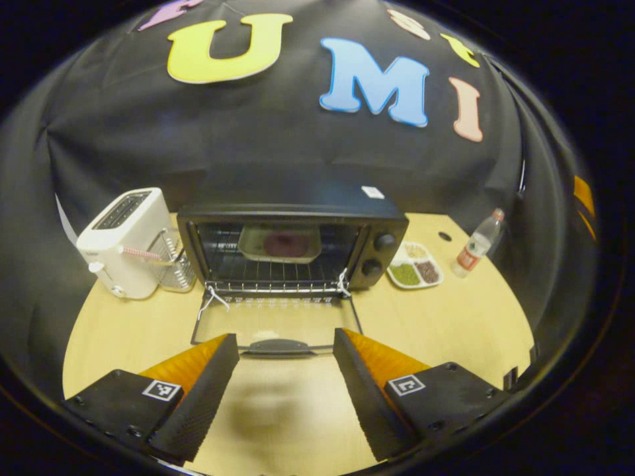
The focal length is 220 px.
What is the depth value of the white toaster at (126,241)? [centimetres] Round it. Leave out the unit. 25
For this image, is the door handle at (278,345) less than 60 cm away from the camera? Yes or no? yes
Does the black electric oven at (292,221) appear deeper in the image than the wooden table at (450,324)? Yes or no? no
The spot at (163,192) closer than the spot at (402,151)? Yes or no? yes
